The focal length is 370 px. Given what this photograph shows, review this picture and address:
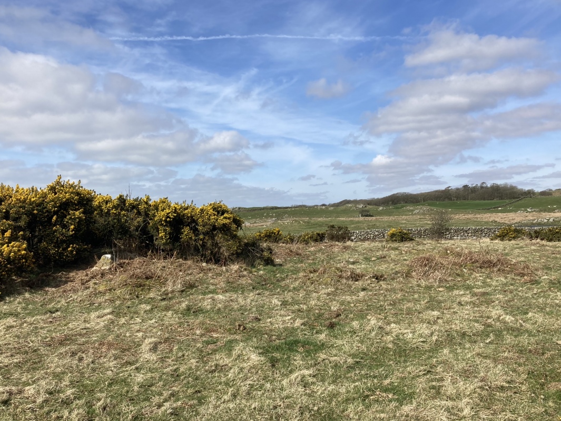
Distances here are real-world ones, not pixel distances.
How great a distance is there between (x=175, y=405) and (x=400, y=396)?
273 centimetres

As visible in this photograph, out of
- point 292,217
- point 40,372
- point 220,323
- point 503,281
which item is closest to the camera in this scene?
point 40,372

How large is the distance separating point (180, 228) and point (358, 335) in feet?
27.3

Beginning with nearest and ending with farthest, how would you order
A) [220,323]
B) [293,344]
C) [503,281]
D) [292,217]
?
[293,344] < [220,323] < [503,281] < [292,217]

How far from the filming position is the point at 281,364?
552 cm

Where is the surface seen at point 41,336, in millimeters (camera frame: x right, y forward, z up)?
(-4301, 6537, -2274)

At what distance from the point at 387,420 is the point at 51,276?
399 inches

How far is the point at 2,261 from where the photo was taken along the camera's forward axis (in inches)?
366

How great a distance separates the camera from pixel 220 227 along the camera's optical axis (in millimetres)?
13207

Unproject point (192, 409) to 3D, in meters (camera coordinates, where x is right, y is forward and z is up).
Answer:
(-1.03, 4.27, -2.33)

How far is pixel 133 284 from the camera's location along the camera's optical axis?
32.1ft

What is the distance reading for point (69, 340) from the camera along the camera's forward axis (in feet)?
21.0

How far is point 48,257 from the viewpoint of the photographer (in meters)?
11.0

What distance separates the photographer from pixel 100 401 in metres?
4.39

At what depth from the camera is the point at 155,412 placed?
4.17 meters

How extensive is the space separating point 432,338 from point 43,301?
867 cm

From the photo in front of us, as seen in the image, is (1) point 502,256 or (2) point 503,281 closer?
(2) point 503,281

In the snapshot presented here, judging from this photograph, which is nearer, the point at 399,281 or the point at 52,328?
the point at 52,328

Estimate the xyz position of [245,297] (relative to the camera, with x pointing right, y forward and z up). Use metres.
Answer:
(-0.89, 9.36, -2.22)

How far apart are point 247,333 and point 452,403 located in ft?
11.9

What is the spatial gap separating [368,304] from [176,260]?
655cm

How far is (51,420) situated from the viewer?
4.03 meters

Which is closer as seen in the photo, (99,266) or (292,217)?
(99,266)
